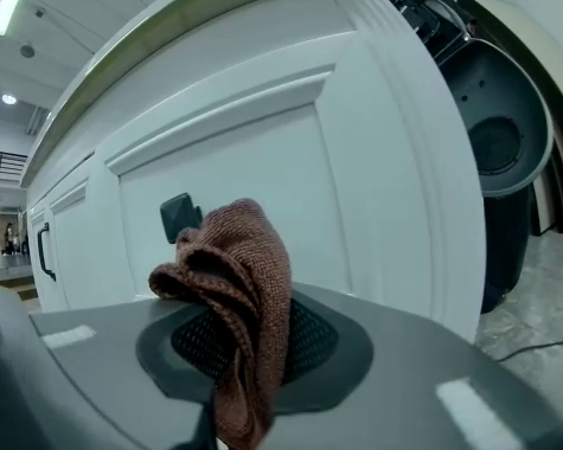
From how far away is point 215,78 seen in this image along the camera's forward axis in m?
0.099

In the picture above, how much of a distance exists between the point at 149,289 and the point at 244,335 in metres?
0.123

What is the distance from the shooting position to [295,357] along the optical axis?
8.6 cm

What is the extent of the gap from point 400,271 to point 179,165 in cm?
17.2

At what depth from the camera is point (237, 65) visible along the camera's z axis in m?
0.095

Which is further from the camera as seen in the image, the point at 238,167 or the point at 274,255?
the point at 238,167

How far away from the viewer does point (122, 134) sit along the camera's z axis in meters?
0.122

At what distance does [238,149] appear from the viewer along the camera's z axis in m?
0.112

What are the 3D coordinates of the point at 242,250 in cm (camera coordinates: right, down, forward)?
(-1.8, 1.2, 8.1)

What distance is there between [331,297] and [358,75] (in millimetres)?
134

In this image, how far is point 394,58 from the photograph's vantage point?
0.081 meters

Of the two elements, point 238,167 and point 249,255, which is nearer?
point 249,255

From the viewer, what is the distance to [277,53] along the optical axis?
8.9cm

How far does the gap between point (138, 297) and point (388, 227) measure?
0.724ft

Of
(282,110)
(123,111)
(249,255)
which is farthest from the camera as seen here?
(123,111)

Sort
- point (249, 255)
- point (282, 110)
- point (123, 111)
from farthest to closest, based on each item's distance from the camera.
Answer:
point (123, 111)
point (282, 110)
point (249, 255)

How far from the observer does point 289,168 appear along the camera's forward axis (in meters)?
0.107

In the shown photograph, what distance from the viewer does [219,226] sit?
7.9 centimetres

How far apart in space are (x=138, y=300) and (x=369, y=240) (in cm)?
20.8

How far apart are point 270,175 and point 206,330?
9.4 cm

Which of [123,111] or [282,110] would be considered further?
[123,111]

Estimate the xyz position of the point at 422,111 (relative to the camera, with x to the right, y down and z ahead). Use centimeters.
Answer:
(9.4, -6.8, 8.5)

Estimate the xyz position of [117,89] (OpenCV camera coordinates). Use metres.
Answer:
(-0.210, -0.167, 0.131)
